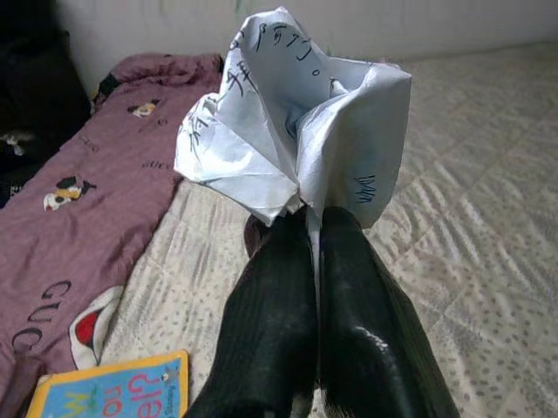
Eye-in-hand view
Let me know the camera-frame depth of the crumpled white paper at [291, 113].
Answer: 10.0 centimeters
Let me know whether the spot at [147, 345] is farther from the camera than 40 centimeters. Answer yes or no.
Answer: yes
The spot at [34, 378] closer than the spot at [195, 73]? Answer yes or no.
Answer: yes
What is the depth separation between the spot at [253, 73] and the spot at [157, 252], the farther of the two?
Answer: 56.1 centimeters
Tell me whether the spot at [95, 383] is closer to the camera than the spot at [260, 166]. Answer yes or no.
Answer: no
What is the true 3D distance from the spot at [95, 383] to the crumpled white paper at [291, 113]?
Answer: 48.7 centimeters
